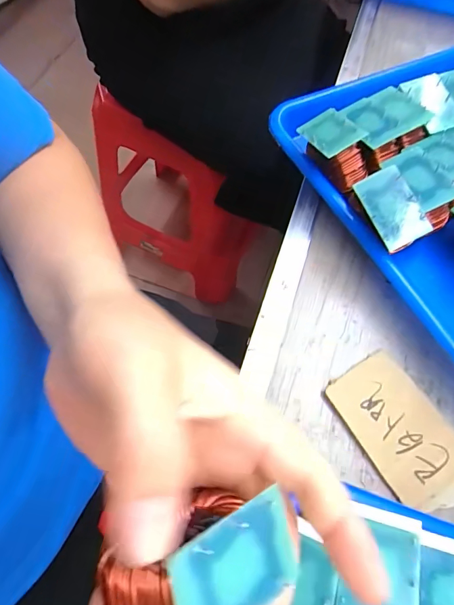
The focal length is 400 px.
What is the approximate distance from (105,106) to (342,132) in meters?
0.555

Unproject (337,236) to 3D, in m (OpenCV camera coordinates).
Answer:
(0.086, -0.052, 0.314)

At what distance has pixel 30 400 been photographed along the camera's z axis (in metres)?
0.250

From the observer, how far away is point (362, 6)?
1.488 ft

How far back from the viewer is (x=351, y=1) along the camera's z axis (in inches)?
40.65

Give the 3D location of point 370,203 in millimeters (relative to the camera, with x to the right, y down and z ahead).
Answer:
(93, -64, 259)

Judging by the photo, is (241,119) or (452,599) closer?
(452,599)

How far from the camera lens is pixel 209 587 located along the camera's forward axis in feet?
0.361

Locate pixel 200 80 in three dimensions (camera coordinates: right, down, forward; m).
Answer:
(-0.044, -0.370, 0.654)

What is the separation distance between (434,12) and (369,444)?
47.8cm

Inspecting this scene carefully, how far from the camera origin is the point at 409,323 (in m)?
0.276

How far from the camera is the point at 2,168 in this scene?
9.34 inches

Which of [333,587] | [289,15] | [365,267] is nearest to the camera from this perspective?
[333,587]

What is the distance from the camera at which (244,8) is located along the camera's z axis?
53.1cm

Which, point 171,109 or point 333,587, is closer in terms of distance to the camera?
point 333,587

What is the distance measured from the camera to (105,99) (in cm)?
68.1

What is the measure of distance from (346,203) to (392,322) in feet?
0.296

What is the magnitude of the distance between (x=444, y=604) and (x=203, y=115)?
73.7 cm

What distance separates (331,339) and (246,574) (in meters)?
0.175

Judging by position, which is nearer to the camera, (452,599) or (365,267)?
(452,599)

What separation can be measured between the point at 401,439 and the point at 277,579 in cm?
14.6

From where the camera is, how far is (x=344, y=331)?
0.908ft

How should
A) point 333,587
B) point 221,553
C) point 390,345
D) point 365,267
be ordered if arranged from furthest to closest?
point 365,267 → point 390,345 → point 333,587 → point 221,553
